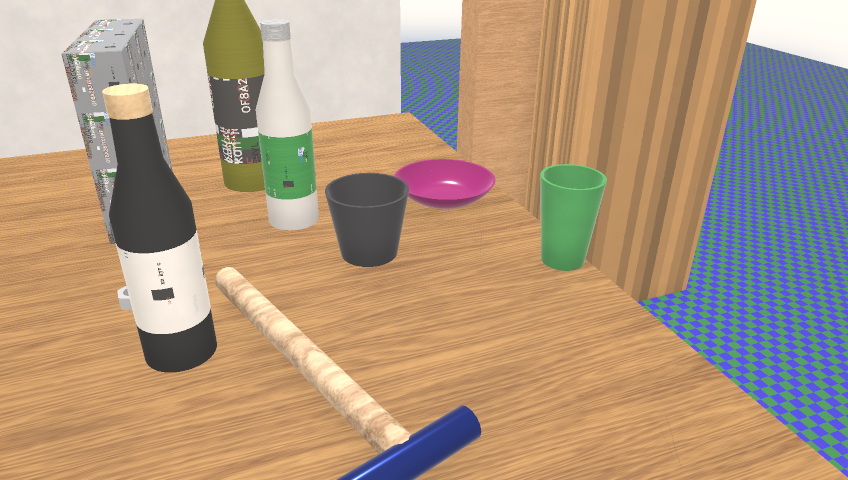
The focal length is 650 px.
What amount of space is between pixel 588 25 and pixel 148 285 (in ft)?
4.428

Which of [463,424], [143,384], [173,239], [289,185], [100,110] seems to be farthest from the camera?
[289,185]

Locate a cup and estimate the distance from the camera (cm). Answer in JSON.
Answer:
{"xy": [569, 213], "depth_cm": 65.0}

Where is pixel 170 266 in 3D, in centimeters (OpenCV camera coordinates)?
(-19.4, 2.0, 49.7)

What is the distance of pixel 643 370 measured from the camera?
1.804 feet

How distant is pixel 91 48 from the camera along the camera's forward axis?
646 mm

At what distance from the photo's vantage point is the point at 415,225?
778 mm

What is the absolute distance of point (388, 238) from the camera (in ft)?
2.227

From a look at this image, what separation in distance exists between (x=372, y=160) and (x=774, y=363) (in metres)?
1.418

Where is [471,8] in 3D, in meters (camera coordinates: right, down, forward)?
(0.125, -0.612, 1.713)

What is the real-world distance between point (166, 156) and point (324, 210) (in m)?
0.227

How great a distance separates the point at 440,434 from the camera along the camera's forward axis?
450mm

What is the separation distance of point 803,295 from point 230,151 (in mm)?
1965

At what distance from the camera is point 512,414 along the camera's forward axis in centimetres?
50.3

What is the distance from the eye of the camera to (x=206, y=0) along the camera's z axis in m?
1.026

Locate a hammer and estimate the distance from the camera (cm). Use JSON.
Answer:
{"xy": [351, 399], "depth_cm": 48.1}

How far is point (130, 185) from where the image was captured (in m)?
0.470

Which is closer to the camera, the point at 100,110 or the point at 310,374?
the point at 310,374

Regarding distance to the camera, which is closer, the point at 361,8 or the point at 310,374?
the point at 310,374
